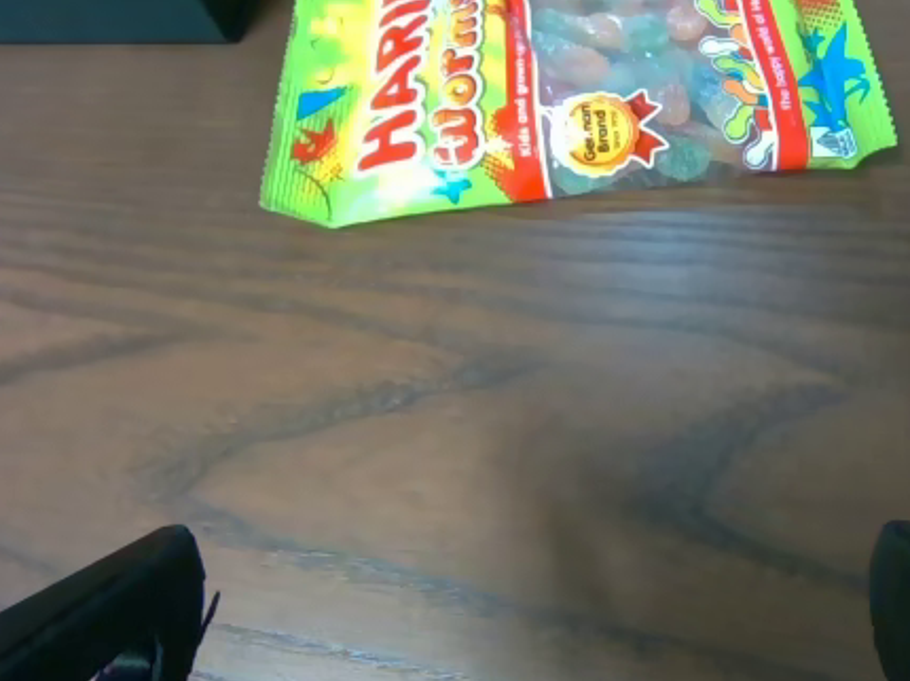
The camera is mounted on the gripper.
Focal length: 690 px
- What is the Euclidean distance from the gripper fingertips to the bag at (511,75)? Tell me briefly.
- Looks like 6.4 in.
